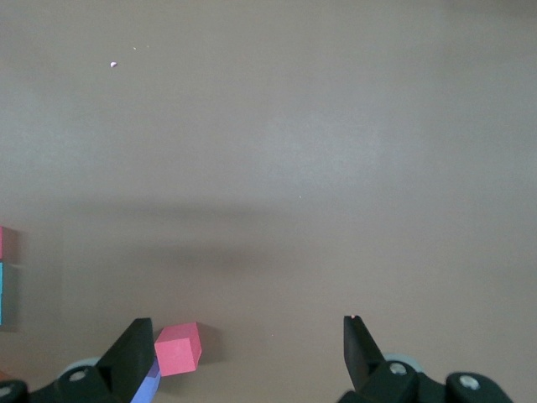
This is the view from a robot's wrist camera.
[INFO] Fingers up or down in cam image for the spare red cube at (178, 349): Down.
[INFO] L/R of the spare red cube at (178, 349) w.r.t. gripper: Left.
